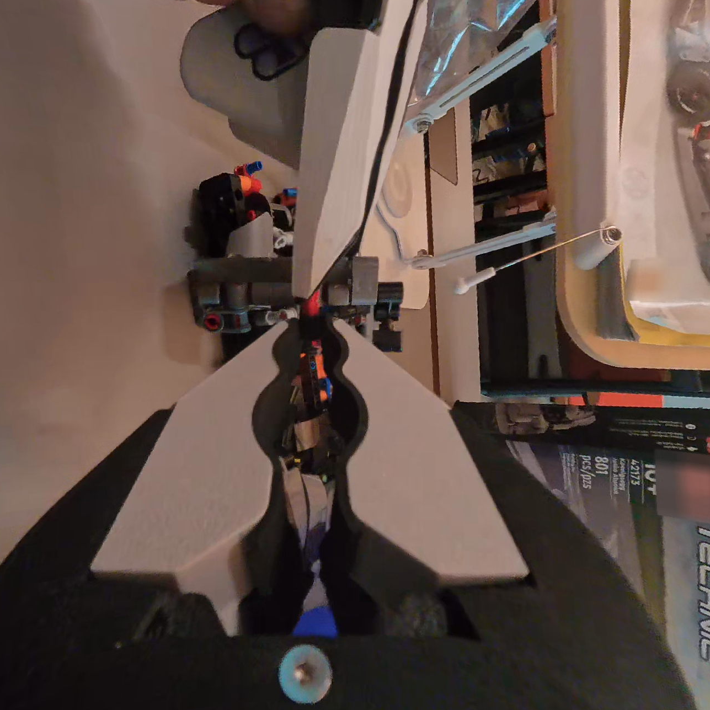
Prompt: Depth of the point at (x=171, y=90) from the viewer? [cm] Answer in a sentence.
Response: The camera sees the point at (x=171, y=90) at a depth of 22.5 cm.

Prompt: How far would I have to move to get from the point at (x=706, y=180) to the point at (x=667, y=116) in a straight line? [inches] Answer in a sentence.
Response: The vector from the point at (x=706, y=180) to the point at (x=667, y=116) has a length of 1.8 in.

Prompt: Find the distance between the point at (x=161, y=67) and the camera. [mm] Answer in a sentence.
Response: The point at (x=161, y=67) lies at roughly 220 mm from the camera.

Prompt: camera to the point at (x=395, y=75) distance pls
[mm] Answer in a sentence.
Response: The distance between the lens and the point at (x=395, y=75) is 141 mm.

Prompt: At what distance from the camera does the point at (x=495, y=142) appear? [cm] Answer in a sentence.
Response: From the lens, the point at (x=495, y=142) is about 198.1 cm away.

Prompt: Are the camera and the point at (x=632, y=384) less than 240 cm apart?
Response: yep

